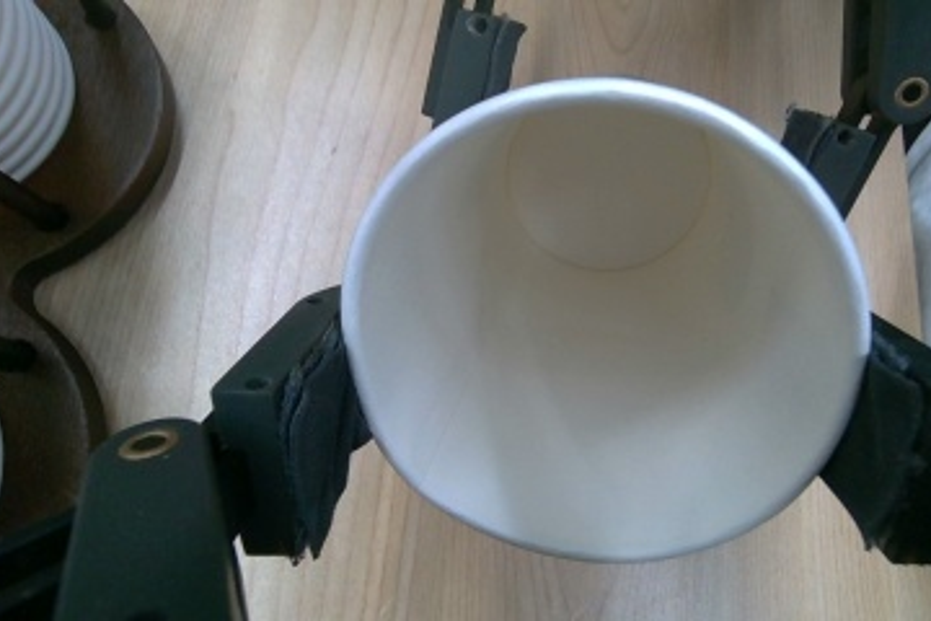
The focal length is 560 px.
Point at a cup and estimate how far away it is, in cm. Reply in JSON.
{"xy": [606, 316], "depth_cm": 10.8}
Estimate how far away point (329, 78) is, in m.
0.187
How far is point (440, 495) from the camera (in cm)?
8.2
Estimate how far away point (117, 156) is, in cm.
15.7
